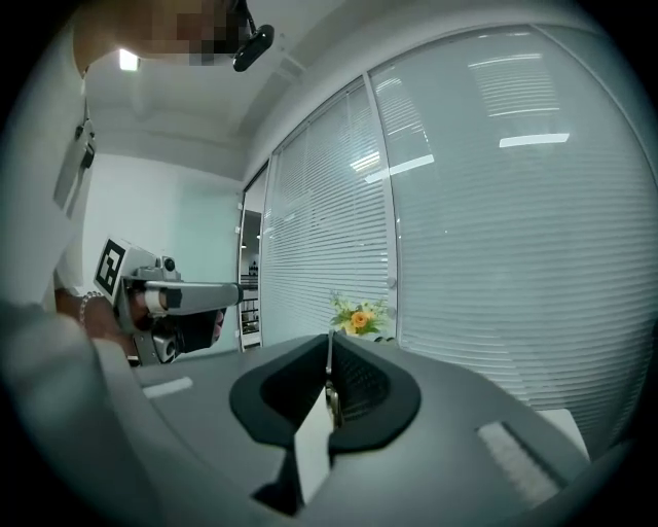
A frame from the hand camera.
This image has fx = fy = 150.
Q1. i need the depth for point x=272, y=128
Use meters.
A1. 1.465 meters

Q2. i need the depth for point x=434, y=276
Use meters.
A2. 0.417 meters

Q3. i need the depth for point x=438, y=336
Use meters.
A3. 0.387 meters

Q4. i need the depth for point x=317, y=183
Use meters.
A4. 0.839 meters

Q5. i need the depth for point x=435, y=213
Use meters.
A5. 0.422 meters

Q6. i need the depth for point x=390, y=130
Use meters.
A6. 0.528 meters

